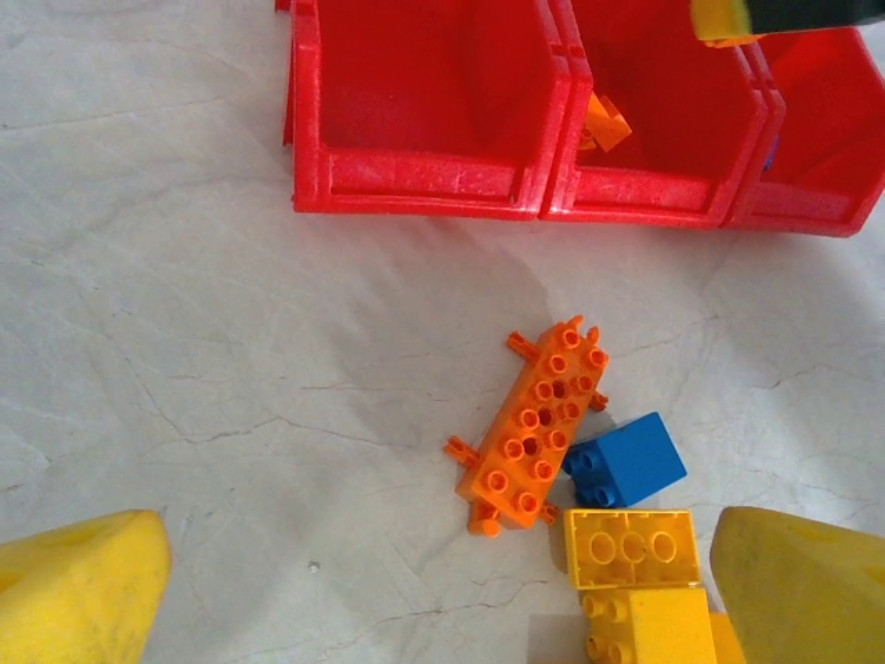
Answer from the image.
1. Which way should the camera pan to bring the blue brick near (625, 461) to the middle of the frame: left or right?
right
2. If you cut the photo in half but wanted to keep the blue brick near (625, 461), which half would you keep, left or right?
right
